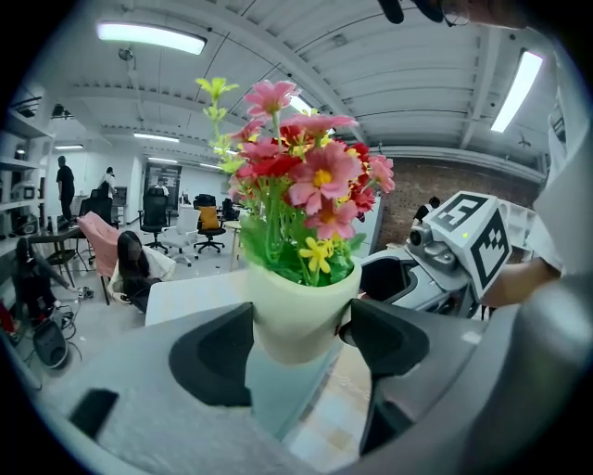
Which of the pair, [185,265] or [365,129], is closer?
[185,265]

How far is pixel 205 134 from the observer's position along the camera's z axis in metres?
3.067

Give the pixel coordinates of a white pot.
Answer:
(298, 312)

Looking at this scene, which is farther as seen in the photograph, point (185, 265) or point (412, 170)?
point (412, 170)

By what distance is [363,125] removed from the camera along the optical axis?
224.6 cm

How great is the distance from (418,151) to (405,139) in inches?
23.21

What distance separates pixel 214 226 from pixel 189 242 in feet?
3.105

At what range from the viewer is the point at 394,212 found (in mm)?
2603

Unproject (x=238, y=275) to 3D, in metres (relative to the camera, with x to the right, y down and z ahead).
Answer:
(-0.243, 0.154, 0.510)

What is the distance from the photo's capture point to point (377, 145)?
2782 mm

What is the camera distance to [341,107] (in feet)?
5.619

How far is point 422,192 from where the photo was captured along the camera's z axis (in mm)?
2188

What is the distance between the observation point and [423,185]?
2.149 meters

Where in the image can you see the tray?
(283, 399)

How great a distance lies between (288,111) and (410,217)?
3.177 metres

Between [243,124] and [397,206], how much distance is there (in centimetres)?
374.9

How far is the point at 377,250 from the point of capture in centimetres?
287.4

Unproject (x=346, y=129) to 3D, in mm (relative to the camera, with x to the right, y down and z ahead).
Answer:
(971, -2254, 2486)
